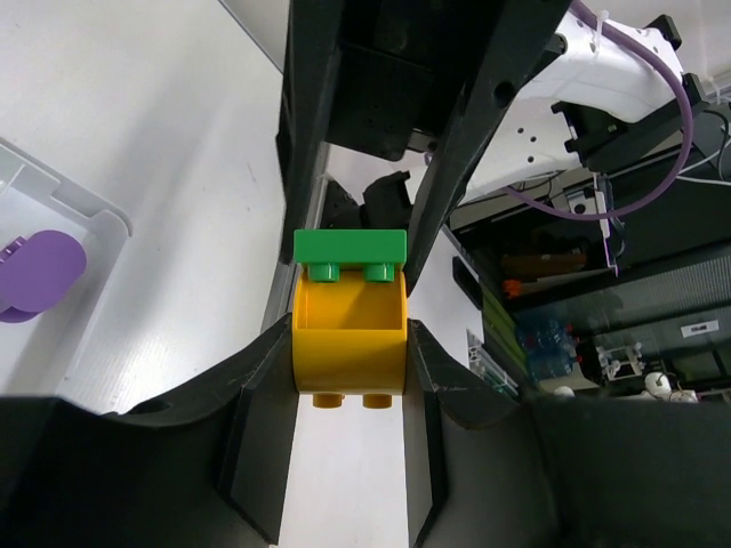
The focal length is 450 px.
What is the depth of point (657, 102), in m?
0.393
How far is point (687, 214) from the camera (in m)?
3.225
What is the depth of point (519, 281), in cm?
410.6
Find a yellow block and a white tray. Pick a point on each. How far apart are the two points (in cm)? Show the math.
Yellow block: pixel (348, 328), depth: about 12.9 cm
White tray: pixel (41, 347), depth: about 30.8 cm
Difference in the image plane: about 22.3 cm
Depth difference = 30.8 - 12.9 = 17.9 cm
Distance = sqrt(difference in the image plane^2 + depth difference^2) = sqrt(22.3^2 + 17.9^2) = 28.6 cm
